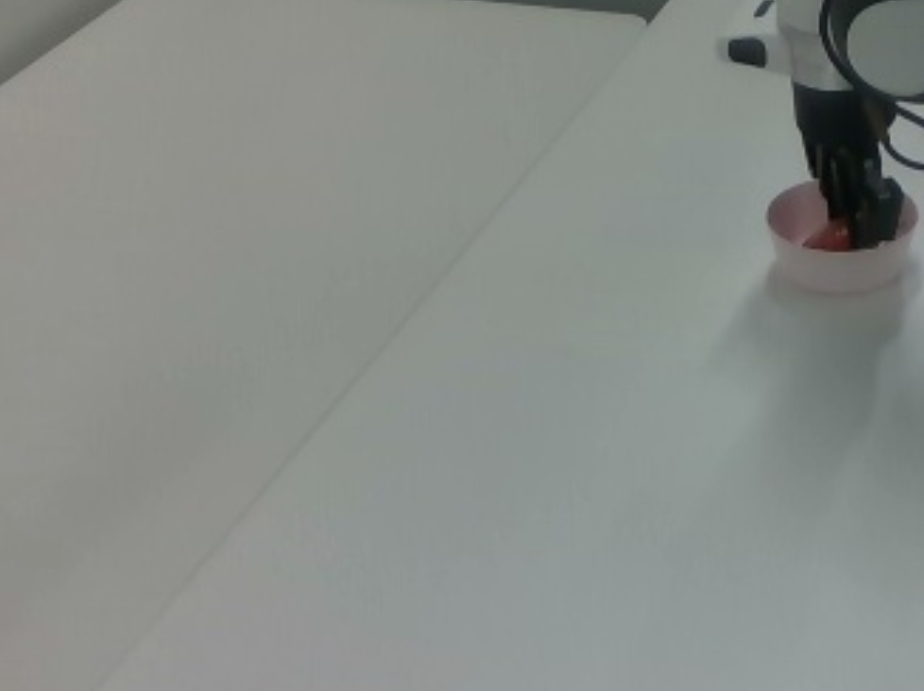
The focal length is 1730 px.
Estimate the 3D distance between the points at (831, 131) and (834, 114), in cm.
1.6
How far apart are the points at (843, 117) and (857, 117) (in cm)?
1.0
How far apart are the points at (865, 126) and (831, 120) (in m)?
0.025
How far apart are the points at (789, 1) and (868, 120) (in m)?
0.110
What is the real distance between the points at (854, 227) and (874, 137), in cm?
8.5
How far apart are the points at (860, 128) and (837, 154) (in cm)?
4.5
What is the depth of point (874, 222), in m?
1.266
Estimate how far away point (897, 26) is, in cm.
103.4
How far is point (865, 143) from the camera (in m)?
1.242
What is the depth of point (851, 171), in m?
1.266
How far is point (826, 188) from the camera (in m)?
1.339
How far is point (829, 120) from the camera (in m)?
1.230
